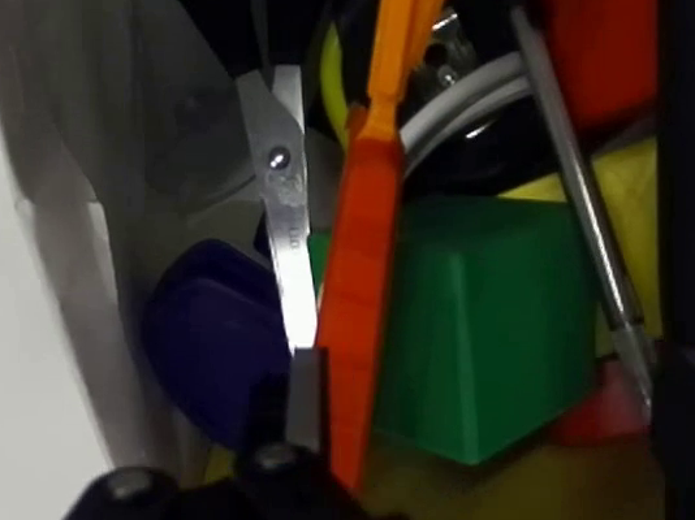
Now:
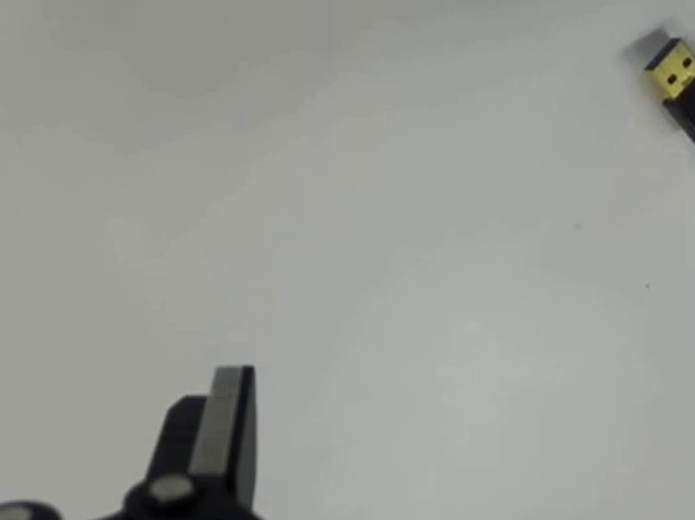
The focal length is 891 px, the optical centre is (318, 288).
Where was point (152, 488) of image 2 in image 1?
on the gripper
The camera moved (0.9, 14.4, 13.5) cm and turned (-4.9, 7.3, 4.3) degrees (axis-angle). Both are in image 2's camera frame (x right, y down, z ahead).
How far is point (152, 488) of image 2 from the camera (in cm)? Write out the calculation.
Match in image 1: it moves with the camera, so can't triangulate
Estimated depth: about 11.2 cm
